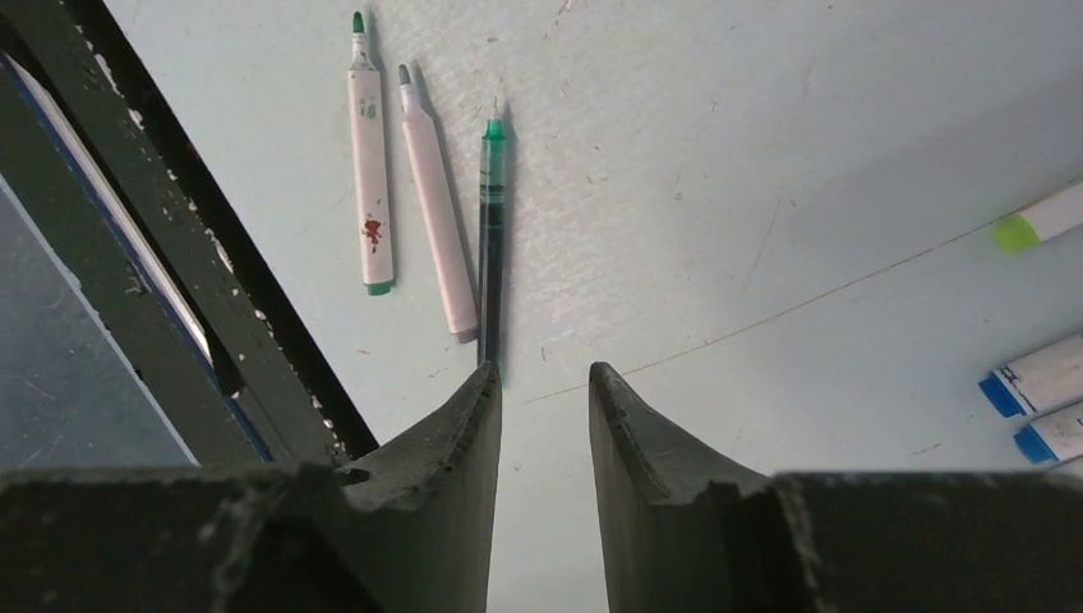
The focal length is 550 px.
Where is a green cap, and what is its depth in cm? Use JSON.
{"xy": [1013, 233], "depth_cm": 15.8}
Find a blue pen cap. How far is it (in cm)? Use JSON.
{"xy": [1032, 446], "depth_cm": 17.4}
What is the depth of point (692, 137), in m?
0.185
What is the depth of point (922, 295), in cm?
17.7
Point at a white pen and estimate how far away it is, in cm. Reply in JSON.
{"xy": [419, 128], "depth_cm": 21.0}
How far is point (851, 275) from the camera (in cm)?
18.2
